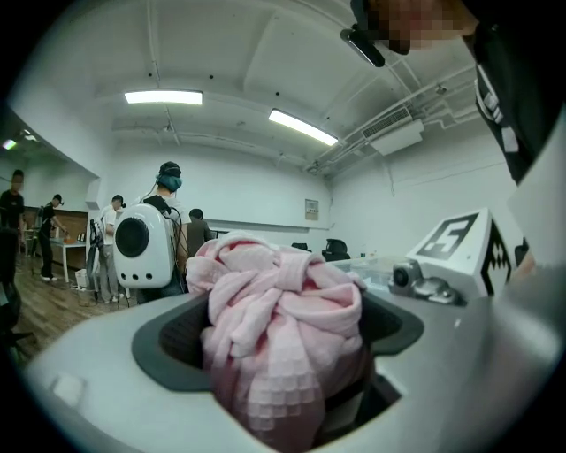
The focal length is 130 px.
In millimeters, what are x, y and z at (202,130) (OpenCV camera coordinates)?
(-1644, -1857, 2017)

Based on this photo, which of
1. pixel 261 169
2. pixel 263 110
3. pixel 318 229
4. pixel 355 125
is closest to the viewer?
pixel 263 110

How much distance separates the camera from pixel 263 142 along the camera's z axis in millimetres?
2556

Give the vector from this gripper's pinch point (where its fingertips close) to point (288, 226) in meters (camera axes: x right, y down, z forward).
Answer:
(0.051, -0.039, 3.153)

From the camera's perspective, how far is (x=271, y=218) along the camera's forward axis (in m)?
3.03

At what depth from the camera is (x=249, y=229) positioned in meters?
2.88

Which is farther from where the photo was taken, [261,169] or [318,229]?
[318,229]

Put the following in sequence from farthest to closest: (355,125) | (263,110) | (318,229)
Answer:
(318,229)
(355,125)
(263,110)

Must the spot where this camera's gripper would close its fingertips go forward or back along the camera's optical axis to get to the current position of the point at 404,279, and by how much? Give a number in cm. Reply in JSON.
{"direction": "back", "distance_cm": 2.0}

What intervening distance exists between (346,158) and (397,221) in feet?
6.77

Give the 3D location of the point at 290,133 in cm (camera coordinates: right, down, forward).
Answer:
(8.7, -194.1, 247.0)

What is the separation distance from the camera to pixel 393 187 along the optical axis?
2.18 meters

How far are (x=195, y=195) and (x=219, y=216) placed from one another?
26.09 inches

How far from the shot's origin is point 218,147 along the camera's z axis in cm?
255.8

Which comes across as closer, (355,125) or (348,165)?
(355,125)

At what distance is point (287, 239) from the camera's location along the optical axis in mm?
3245

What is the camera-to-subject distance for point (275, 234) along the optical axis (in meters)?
3.12

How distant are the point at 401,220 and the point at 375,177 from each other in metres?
1.11

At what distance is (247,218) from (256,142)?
1633 millimetres

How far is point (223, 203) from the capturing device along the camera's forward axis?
8.512 ft

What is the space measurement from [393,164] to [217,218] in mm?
3793

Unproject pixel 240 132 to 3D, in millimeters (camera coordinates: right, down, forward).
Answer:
(-953, -1924, 2338)

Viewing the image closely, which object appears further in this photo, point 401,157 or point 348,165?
point 348,165

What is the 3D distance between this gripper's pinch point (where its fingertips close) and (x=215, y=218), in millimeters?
2820

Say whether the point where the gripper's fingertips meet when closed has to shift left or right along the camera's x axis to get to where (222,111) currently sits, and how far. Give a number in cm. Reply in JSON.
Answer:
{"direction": "left", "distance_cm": 114.7}

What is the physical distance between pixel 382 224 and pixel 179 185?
3189 mm

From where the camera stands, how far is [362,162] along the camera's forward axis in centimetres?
284.3
